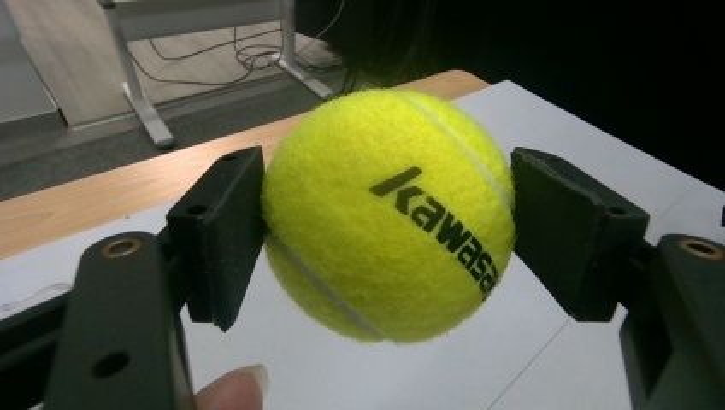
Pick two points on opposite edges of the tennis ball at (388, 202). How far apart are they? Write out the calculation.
Actual size ~ 5.3 cm
Opposite edges: (388, 91), (388, 339)
Size in the image = 339 - 91 = 248 px
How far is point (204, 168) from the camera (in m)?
0.419
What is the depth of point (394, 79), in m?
1.729
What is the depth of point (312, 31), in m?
2.046
